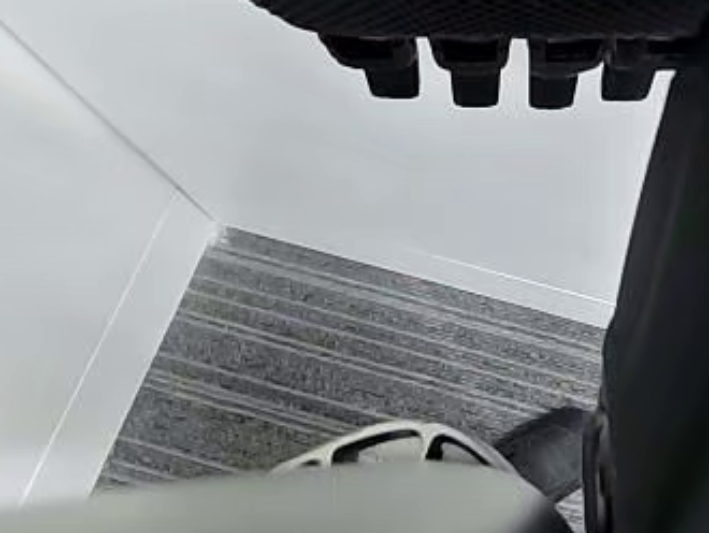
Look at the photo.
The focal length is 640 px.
Need depth of the spot at <114, 301> from the camera. (in cm) Just the number.
=> 60.9
Quick one: the spot at <546, 435> or the spot at <114, 484>, which is farther out from the camera?
=> spot at <114, 484>
Tell me how far into the scene the spot at <222, 205> sits, measured from the camera. (in cm) Just the number.
=> 63.7
From the camera, how far is the spot at <598, 362> (cm)? Just the number.
=> 60.6
Tell me how far into the scene the spot at <288, 231> sits, measured from the camera. (in cm) Just the number.
=> 65.4
In this picture, how far from the camera is the spot at <437, 407> (cm)? Just the number.
=> 63.0
How far would I have to move to get from the spot at <114, 301> to the spot at <598, 362> in a straight line (cm)? Just the number.
=> 43.7
